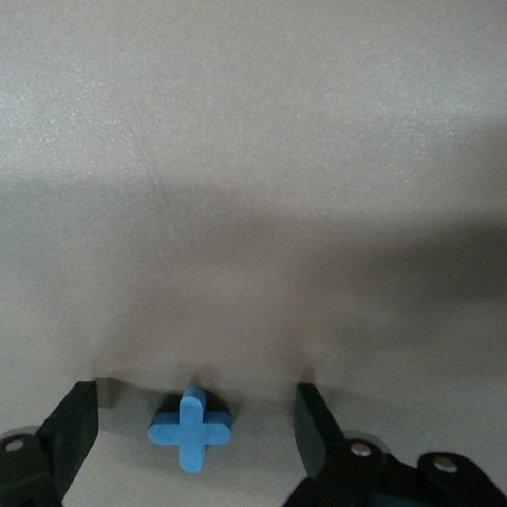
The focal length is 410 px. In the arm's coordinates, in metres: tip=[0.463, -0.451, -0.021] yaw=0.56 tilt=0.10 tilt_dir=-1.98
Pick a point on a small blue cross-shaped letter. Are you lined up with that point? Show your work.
Small blue cross-shaped letter: at (192, 428)
Going straight down, the gripper lands at: (195, 412)
Gap right in the image ≈ 0.002 m
Gap up in the image ≈ 0.006 m, ignoring height (the point only appears below the landing spot because of the viewpoint)
Image right, in the arm's axes = (cos(yaw), sin(yaw)) = (cos(0.56), sin(0.56)) = (0.847, 0.531)
Image up, in the arm's axes = (-sin(yaw), cos(yaw)) = (-0.531, 0.847)
Move = gap right · image right + gap up · image up = 0.002 · (0.847, 0.531) + 0.006 · (-0.531, 0.847) = (-0.001, 0.006) m
New position = tip + move = (0.463, -0.451) + (-0.001, 0.006) = (0.462, -0.445) m
Length of the move = √((-0.001)² + 0.006²) = 0.006 m
Lined up (within 0.02 m)? 0.006 < 0.02, so yes
